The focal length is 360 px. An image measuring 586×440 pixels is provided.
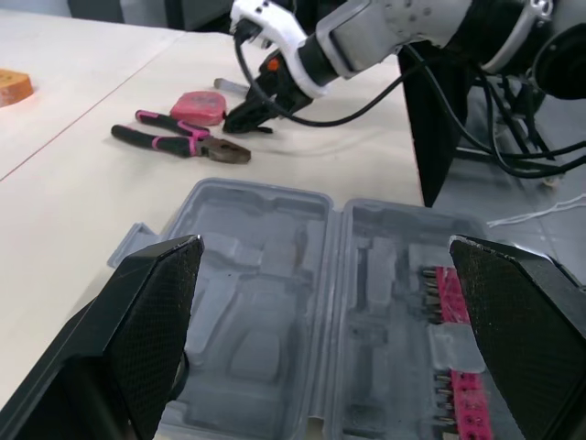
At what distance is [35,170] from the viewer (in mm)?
334

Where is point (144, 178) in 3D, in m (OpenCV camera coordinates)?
(-0.138, -0.038, 0.336)

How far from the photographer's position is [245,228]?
0.941 feet

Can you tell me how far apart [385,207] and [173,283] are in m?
0.237

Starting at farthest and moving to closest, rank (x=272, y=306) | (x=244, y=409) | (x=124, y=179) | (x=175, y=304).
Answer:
(x=124, y=179), (x=272, y=306), (x=244, y=409), (x=175, y=304)

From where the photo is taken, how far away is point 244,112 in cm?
38.4

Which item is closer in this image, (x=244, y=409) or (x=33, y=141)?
(x=244, y=409)

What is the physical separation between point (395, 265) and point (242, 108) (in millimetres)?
231

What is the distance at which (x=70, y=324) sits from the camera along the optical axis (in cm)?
6.0

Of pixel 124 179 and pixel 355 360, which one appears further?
pixel 124 179

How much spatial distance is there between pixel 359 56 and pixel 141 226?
8.91 inches

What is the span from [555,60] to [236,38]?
257 millimetres

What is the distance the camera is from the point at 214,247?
257mm

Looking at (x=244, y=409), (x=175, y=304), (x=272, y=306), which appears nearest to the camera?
(x=175, y=304)

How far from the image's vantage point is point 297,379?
0.675ft

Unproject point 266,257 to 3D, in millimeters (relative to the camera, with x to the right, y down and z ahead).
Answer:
(-19, 28, 267)

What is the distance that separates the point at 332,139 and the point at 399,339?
0.256 metres

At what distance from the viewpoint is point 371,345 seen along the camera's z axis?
0.736 ft

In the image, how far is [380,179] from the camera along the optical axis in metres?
0.371

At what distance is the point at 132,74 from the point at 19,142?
0.192m

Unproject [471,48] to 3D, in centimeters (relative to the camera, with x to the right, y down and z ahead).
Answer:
(13.8, -13.3, 27.8)

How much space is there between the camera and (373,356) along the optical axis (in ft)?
0.718

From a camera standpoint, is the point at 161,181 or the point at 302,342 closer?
the point at 302,342
